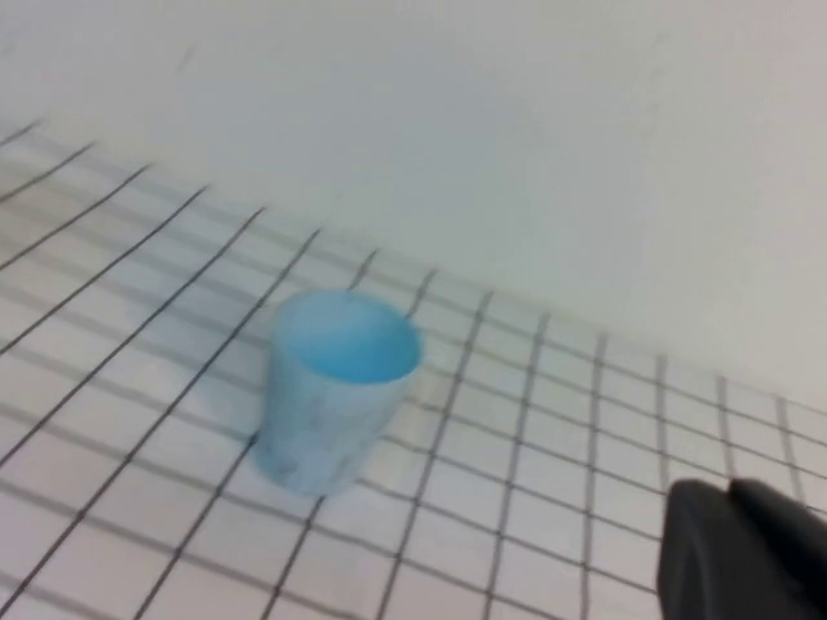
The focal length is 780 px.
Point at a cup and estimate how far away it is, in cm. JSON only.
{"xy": [345, 354], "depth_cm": 42.4}
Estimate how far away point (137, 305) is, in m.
0.495
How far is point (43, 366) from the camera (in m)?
0.432
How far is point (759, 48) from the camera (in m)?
0.500
